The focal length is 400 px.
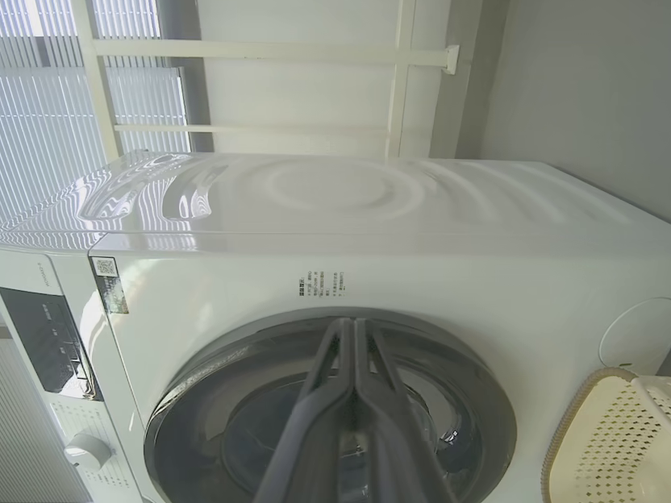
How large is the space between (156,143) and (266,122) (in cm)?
31.6

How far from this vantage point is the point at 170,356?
0.43 m

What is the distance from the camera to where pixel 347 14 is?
99.5cm

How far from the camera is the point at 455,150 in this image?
1022mm

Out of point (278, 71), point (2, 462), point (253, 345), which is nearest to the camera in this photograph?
point (253, 345)

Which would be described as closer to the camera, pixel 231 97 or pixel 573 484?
pixel 573 484

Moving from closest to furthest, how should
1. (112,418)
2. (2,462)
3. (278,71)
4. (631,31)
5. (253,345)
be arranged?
(253,345) → (112,418) → (631,31) → (278,71) → (2,462)

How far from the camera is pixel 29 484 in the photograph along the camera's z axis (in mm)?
1696

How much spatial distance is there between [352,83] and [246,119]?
307 mm

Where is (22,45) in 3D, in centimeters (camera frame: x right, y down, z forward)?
(-83.0, -54.9, 103.4)

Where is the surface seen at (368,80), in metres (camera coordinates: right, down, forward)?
(0.090, -0.460, 1.068)

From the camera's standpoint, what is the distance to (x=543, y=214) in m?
0.49

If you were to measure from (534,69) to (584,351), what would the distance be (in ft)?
2.00

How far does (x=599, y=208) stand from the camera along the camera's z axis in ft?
1.72

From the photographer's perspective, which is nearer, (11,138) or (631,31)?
(631,31)

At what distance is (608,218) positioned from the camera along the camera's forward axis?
19.32 inches

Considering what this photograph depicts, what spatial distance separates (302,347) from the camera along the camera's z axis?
15.33 inches

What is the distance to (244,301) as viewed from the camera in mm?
400

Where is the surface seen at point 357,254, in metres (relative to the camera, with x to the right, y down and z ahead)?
(0.022, 0.003, 0.386)

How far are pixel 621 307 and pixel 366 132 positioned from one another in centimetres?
83.8

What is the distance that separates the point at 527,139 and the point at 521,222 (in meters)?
0.45

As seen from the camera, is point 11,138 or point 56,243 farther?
point 11,138

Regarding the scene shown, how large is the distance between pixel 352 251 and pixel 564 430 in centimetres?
39.1
